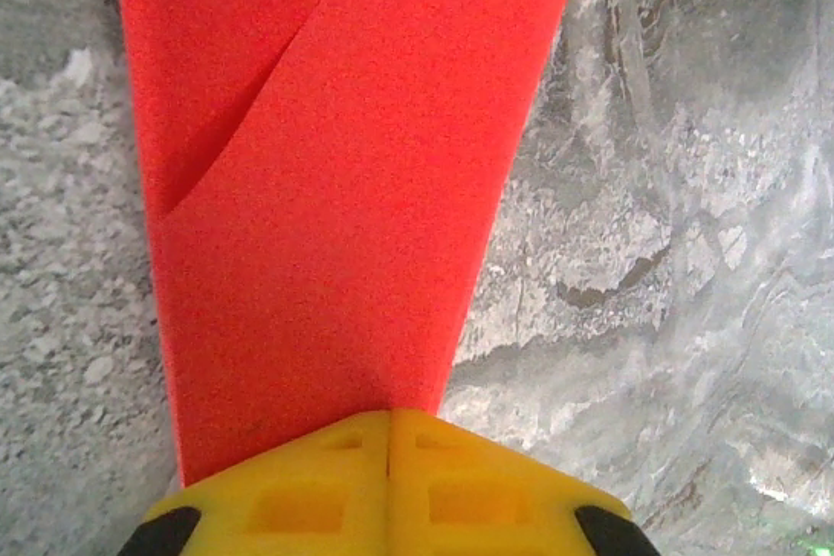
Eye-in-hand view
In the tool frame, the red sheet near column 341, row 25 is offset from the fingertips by 1 centimetre to the left, 6 centimetres up and 0 centimetres forward.
